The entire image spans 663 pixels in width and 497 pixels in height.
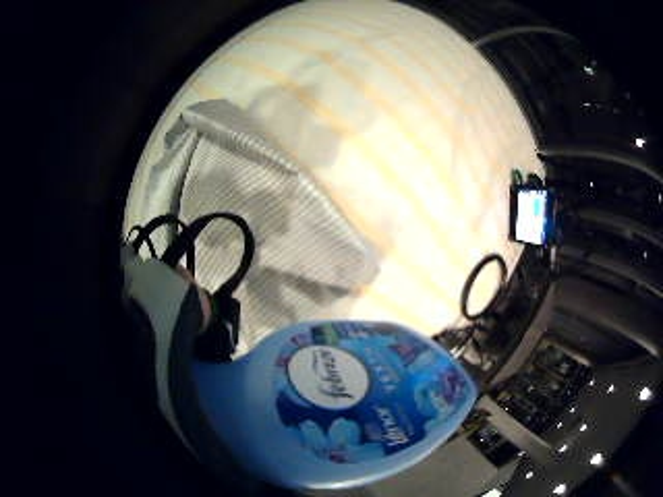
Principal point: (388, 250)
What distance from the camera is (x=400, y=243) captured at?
0.209 metres

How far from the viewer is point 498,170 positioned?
0.265 meters

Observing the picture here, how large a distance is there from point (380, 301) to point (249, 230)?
17.3cm

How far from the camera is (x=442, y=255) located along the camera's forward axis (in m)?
0.243

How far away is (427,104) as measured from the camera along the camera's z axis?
183 millimetres

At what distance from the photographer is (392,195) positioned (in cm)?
19.2

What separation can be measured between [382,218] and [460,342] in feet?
1.030

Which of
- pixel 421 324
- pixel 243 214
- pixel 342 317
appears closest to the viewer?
pixel 243 214

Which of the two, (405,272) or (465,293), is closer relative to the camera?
(405,272)

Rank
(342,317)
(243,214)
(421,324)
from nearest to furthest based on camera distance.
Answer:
(243,214)
(342,317)
(421,324)

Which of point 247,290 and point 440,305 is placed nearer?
point 247,290

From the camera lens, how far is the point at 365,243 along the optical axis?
0.191m

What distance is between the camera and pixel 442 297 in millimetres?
264

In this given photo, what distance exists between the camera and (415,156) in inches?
7.57

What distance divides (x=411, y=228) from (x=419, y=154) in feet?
0.324

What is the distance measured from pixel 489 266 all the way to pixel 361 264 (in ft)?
0.879

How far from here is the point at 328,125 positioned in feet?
0.467

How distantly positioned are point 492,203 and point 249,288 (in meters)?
0.385

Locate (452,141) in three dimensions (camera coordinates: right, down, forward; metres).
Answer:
(0.097, -0.165, 0.211)

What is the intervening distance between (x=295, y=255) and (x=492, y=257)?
32.8 centimetres

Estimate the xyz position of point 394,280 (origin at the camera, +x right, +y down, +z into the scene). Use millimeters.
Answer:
(8, 39, 218)

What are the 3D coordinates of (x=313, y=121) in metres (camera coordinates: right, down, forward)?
(-0.079, -0.138, 0.134)

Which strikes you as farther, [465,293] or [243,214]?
[465,293]
